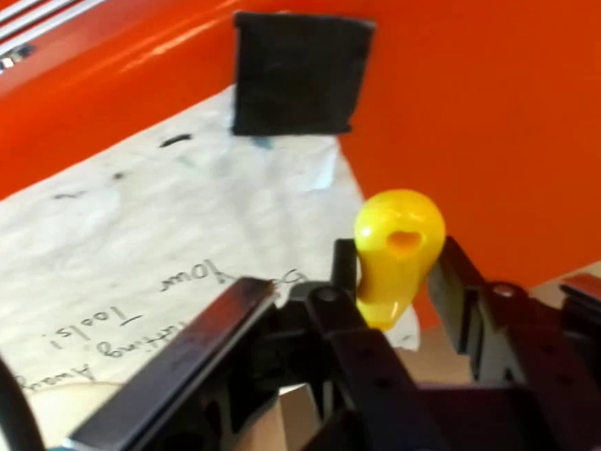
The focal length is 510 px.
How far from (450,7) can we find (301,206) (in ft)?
0.337

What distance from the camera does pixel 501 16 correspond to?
0.643 ft

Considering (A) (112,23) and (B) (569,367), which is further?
(A) (112,23)

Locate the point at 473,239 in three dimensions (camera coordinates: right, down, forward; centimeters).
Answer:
(9.8, 0.8, 28.4)

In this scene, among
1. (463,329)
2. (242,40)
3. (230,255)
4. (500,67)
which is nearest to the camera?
(463,329)

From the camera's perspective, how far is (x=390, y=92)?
0.685 feet

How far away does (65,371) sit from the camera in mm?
292

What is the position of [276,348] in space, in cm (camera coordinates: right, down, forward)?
(-0.6, 2.9, 12.0)

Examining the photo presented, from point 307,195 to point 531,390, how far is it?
15.5 centimetres

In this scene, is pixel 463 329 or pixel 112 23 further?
pixel 112 23

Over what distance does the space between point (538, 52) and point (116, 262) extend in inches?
8.33

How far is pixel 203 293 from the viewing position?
264mm

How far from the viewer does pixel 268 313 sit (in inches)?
4.94

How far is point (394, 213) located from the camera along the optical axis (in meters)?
0.146

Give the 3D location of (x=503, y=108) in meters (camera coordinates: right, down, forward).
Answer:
(0.092, -0.053, 0.227)

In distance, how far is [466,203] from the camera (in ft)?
0.864

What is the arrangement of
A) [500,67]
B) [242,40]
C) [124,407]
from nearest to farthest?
[124,407] → [242,40] → [500,67]

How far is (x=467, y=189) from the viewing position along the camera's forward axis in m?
0.256

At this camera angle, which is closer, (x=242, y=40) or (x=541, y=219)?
(x=242, y=40)

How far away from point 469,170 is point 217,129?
12.5cm

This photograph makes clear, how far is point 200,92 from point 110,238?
85 millimetres

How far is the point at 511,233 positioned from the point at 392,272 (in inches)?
6.27

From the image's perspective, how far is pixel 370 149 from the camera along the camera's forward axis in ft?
0.741
